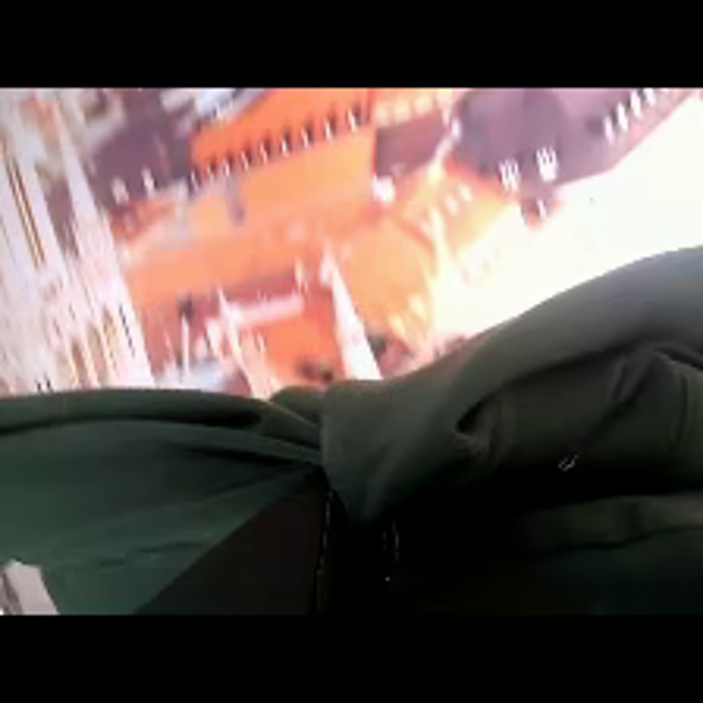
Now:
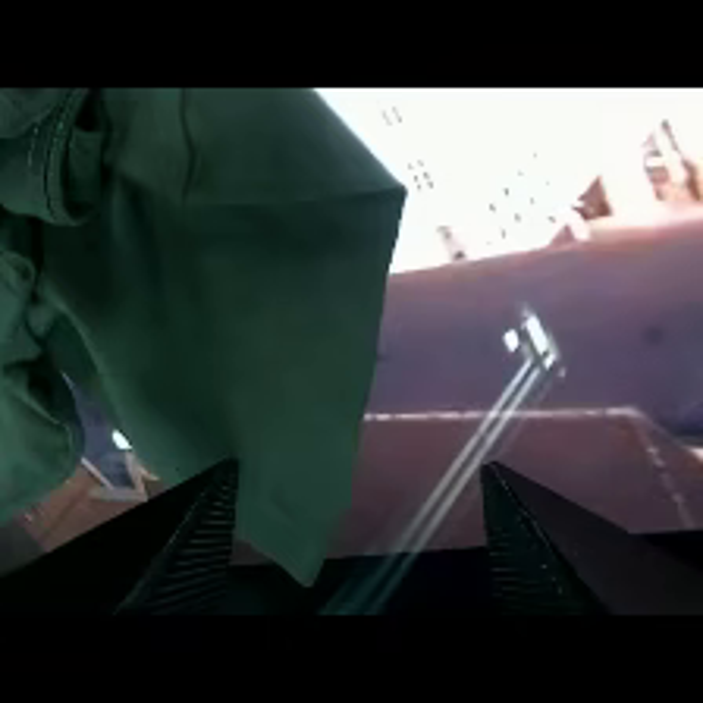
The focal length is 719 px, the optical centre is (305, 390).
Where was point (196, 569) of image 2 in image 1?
on the gripper
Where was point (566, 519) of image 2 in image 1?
on the gripper
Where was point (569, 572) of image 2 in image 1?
on the gripper
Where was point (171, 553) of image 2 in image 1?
on the gripper
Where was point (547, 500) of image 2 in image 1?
on the gripper
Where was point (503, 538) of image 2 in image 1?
on the gripper
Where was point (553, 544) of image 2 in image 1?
on the gripper
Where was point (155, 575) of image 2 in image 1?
on the gripper
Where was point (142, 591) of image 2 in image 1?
on the gripper
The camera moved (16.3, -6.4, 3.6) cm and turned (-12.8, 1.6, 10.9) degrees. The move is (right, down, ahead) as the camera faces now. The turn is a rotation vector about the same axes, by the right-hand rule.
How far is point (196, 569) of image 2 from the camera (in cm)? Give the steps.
Same point in image 1: it moves with the camera, so can't triangulate
Depth ≈ 13.5 cm
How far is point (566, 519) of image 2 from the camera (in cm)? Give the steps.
Same point in image 1: it moves with the camera, so can't triangulate
Depth ≈ 12.9 cm
